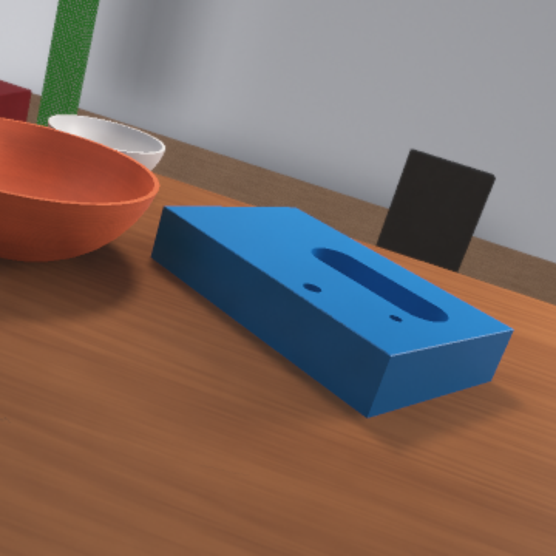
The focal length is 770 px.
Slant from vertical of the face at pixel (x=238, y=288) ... 0 deg
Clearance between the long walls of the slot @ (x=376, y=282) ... 32 mm
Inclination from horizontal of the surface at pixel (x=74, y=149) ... 72 deg
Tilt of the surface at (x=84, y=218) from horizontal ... 71 deg
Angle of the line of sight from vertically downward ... 70 deg
